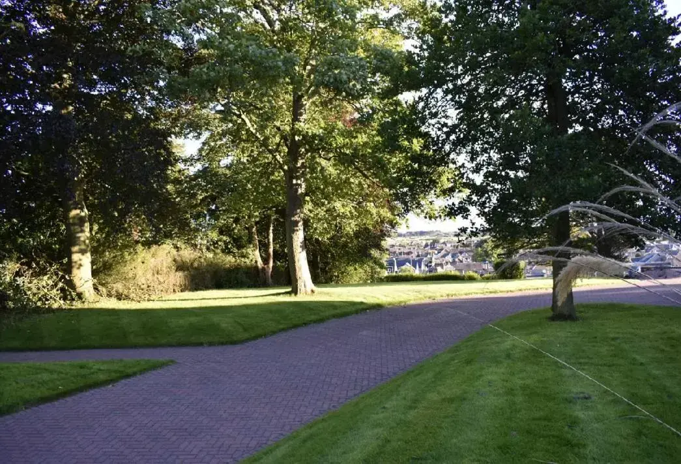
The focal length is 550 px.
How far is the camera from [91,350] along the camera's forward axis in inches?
549

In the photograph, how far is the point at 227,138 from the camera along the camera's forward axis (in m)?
25.3

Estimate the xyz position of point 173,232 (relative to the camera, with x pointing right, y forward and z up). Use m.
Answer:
(-6.77, 22.17, 0.00)

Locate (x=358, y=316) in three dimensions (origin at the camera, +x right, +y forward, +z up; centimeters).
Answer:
(60, 1873, -287)

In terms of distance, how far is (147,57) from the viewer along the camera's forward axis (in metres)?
18.4

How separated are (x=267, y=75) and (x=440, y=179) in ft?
21.3

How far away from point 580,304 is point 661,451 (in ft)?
45.7

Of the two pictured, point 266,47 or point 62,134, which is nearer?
point 62,134

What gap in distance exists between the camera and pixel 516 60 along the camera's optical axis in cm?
1248

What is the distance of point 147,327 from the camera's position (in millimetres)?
15922

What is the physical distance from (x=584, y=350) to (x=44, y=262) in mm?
19162

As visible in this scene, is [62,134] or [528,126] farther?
[62,134]

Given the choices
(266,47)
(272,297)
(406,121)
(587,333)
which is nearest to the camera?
(587,333)

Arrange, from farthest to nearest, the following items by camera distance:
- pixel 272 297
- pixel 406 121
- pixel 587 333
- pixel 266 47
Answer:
1. pixel 272 297
2. pixel 266 47
3. pixel 406 121
4. pixel 587 333

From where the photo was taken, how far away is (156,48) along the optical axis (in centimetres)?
1750

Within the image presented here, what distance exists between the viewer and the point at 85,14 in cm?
1906

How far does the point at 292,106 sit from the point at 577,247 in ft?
48.8

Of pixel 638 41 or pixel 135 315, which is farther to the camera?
pixel 135 315

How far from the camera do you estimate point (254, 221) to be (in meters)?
34.3

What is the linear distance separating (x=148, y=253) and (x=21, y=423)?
1722 centimetres

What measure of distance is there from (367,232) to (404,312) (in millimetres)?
18703

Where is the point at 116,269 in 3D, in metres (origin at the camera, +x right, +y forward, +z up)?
(-9.44, 23.11, -1.56)

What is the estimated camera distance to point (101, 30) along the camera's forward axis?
1853 centimetres
